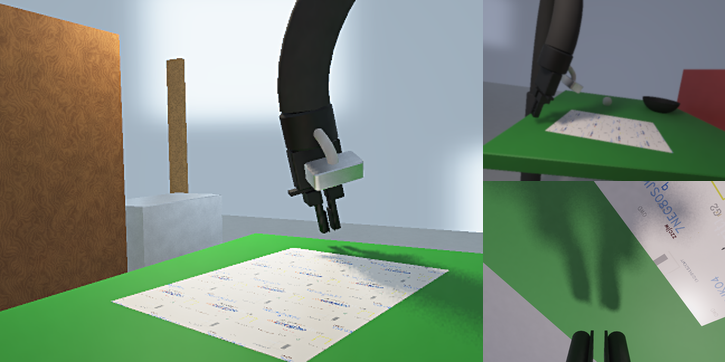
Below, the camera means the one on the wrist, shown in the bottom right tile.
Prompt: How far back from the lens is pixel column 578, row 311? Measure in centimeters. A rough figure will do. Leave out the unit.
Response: 13

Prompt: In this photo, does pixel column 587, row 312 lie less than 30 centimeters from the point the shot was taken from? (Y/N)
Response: Y

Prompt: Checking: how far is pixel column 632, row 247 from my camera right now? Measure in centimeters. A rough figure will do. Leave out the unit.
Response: 10

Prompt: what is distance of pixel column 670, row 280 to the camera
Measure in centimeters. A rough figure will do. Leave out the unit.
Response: 10

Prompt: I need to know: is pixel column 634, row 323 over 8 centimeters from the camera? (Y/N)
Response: Y

